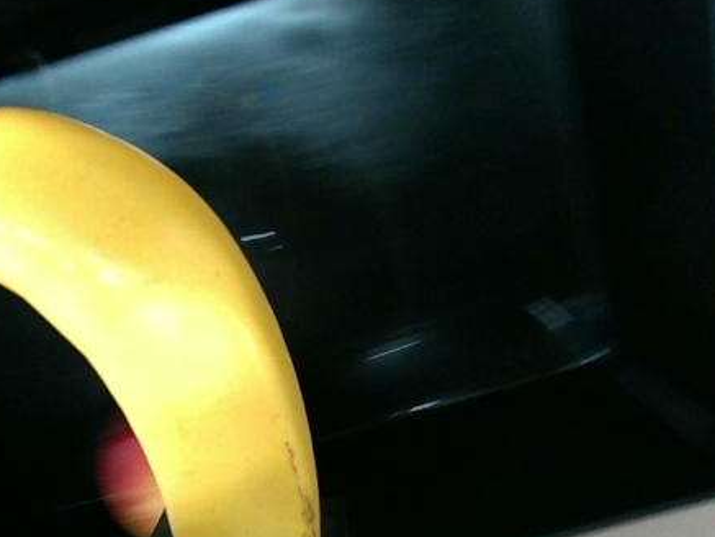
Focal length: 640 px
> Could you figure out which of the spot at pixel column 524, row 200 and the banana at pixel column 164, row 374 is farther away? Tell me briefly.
Probably the spot at pixel column 524, row 200.
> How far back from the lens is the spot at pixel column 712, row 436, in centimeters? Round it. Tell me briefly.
About 26 cm from the camera.
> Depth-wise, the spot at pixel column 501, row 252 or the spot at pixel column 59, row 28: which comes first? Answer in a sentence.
It looks like the spot at pixel column 59, row 28 is nearer.
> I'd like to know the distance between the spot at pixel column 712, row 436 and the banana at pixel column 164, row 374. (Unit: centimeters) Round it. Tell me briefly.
Close to 24 cm.
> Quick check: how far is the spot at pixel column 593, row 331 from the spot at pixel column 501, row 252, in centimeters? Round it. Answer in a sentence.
The distance is about 7 cm.
